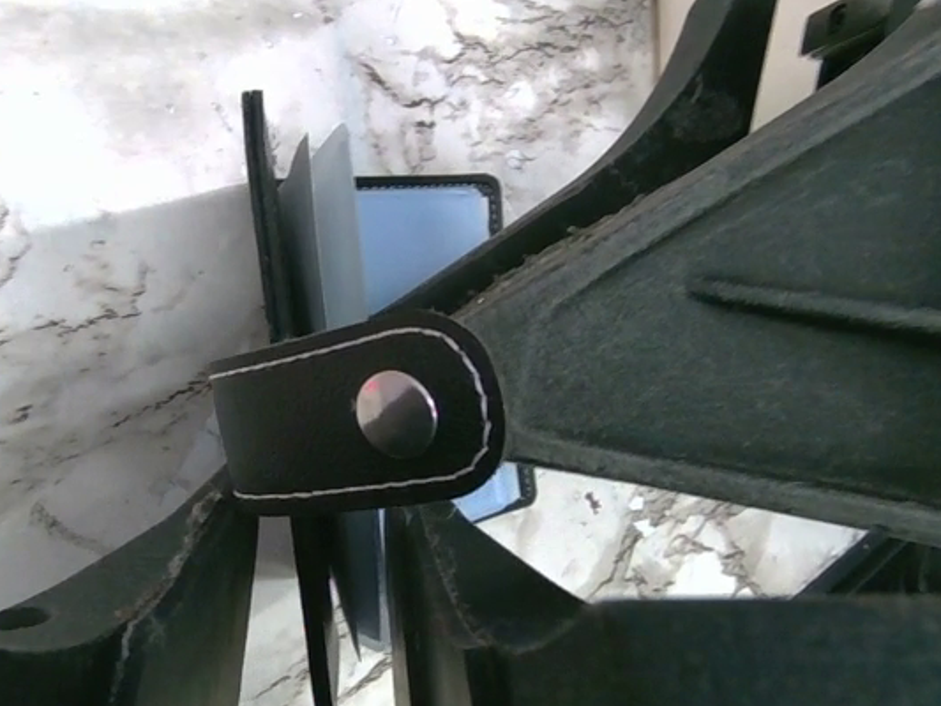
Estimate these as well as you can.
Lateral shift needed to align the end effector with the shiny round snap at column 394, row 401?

1.1 cm right to line up with the shiny round snap at column 394, row 401.

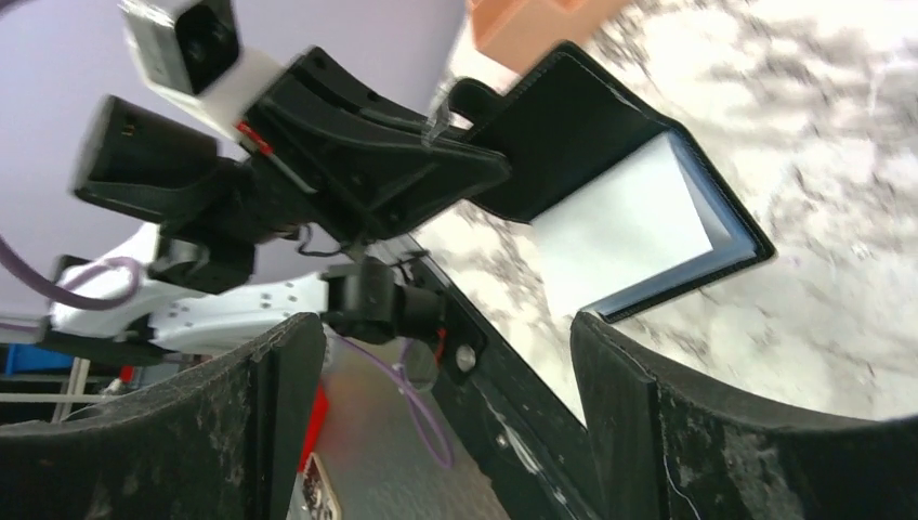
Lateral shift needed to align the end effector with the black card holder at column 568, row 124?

5.5 cm right to line up with the black card holder at column 568, row 124.

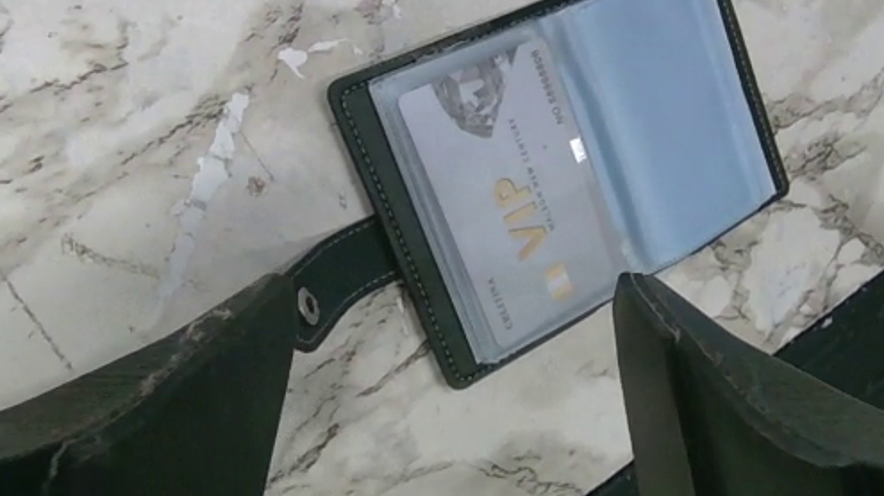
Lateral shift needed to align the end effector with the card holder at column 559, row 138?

2.9 cm right to line up with the card holder at column 559, row 138.

